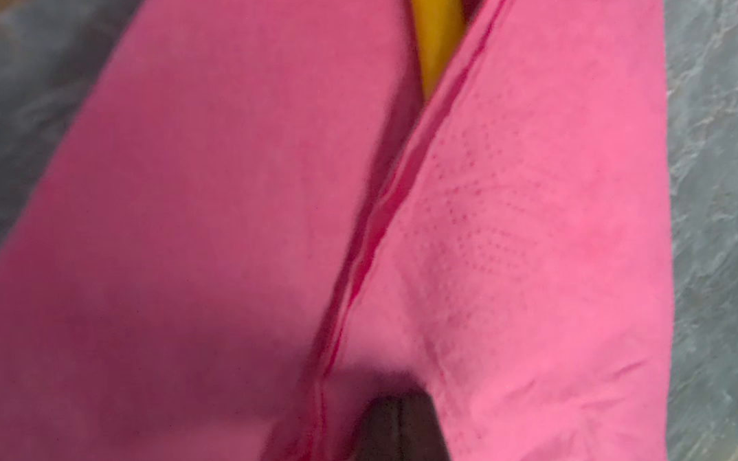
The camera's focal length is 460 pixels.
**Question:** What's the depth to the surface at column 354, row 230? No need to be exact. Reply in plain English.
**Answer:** Estimated at 78 millimeters.

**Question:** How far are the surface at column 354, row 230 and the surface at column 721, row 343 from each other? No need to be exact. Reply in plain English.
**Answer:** Close to 160 millimeters.

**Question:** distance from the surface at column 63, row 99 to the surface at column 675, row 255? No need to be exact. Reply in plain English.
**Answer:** About 149 millimeters, straight-line.

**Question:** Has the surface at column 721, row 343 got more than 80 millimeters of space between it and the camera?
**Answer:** Yes

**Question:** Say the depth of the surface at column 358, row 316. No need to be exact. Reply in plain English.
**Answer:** About 84 millimeters.

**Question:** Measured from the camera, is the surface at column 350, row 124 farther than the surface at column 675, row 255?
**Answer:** No

